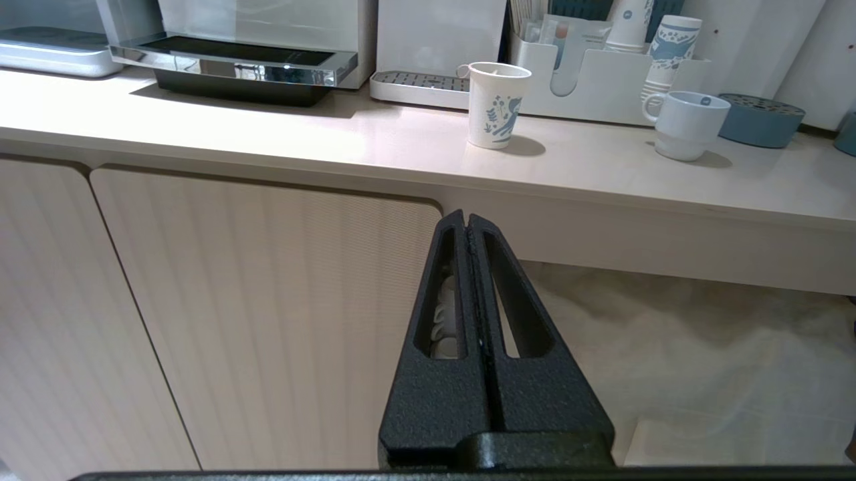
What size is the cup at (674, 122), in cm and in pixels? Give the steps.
Actual span ≈ 9.2 cm
Opposite edges: (645, 115), (717, 133)
Apparent span = √((717 − 645)² + (133 − 115)²) = 74 px
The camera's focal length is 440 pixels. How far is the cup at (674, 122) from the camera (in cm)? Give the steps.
Distance = focal length × actual span / apparent span = 440 × 9.2 / 74 = 54.7 cm
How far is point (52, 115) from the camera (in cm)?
50.6
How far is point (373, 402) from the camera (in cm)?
68.6
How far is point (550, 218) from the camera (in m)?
0.496
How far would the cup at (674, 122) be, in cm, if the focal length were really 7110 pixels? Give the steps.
Distance = focal length × actual span / apparent span = 7110 × 9.2 / 74 = 883.9 cm
